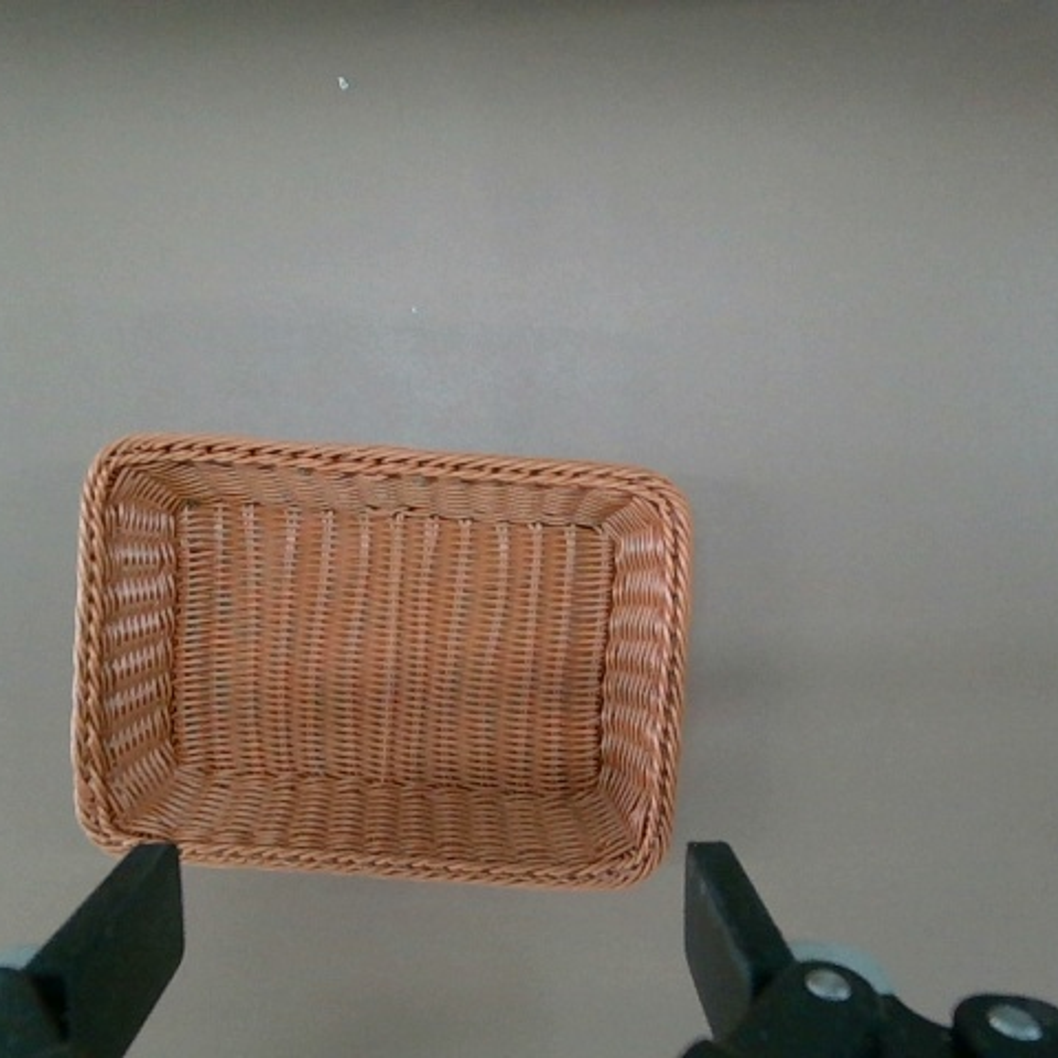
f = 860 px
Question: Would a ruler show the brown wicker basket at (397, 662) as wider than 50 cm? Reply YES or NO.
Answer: NO

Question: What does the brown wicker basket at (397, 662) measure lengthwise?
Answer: 34.1 cm

